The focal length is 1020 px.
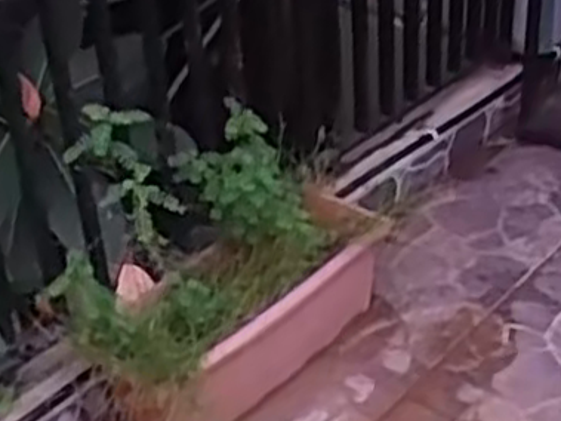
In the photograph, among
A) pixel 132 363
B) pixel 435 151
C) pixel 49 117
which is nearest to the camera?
pixel 132 363

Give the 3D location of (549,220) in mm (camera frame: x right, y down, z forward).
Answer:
(638, 23, 2394)

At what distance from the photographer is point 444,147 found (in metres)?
2.504

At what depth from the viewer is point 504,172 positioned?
8.677 feet

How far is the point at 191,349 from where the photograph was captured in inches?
67.99

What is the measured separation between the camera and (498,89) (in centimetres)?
270.0

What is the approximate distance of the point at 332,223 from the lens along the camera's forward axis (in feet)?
6.500

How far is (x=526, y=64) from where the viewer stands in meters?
2.875

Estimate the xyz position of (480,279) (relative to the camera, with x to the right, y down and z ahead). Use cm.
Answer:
(43.4, 15.0, 220.6)

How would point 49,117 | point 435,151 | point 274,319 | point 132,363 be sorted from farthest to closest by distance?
point 435,151
point 49,117
point 274,319
point 132,363

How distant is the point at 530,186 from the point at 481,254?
338 millimetres

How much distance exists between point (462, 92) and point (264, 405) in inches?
44.97

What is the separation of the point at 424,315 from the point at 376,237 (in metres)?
0.201

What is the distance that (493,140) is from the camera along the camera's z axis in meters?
2.649

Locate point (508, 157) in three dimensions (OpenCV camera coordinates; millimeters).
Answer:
(602, -139, 2673)

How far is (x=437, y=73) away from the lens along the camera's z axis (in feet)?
8.603

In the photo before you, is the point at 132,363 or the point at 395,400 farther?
the point at 395,400

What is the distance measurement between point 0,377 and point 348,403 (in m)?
0.637

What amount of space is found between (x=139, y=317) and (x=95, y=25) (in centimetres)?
53.4

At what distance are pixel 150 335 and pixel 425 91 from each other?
1.141 meters

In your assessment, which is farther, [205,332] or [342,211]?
[342,211]

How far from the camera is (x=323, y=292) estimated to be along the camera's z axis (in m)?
2.008

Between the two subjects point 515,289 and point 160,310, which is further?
point 515,289
